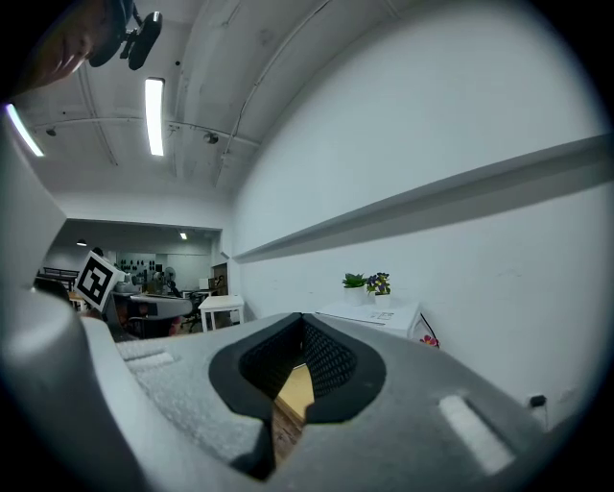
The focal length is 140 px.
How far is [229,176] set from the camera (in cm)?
262.1

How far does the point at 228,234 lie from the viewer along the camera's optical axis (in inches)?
116.10

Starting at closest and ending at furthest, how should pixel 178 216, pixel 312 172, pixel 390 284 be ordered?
pixel 390 284, pixel 312 172, pixel 178 216

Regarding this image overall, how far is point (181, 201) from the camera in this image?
2.439 m

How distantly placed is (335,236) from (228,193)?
311.0 centimetres

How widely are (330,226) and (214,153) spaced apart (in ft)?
8.228

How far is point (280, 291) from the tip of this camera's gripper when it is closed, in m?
1.548

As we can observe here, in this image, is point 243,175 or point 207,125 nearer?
point 207,125

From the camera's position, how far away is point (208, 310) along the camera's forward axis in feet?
5.001

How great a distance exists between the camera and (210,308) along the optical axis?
1.536 meters

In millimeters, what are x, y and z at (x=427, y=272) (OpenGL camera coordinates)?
(574, -138, -568)

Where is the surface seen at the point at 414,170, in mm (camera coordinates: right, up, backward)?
(457, 308, -492)

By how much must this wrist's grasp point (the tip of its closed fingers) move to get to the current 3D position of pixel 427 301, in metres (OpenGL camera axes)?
(0.583, -0.223, -0.442)

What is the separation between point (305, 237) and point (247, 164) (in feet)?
6.579

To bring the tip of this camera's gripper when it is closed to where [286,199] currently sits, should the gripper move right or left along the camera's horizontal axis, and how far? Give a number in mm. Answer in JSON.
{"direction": "left", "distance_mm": 172}

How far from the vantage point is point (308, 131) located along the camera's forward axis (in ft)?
3.443

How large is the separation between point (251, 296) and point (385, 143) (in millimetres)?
2537

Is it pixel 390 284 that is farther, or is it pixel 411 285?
pixel 390 284

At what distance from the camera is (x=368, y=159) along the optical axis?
0.661m

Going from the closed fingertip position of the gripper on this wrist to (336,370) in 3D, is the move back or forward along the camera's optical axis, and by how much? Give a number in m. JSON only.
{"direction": "back", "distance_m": 0.042}

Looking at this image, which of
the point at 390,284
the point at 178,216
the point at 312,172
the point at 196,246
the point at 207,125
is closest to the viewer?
the point at 390,284

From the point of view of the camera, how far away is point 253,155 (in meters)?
2.125

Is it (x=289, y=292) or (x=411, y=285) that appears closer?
(x=411, y=285)

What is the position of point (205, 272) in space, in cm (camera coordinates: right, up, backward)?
(-419.1, -120.4, -527.7)

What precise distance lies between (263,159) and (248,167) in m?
0.691

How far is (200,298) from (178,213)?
1.869 meters

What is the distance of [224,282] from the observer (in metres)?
4.042
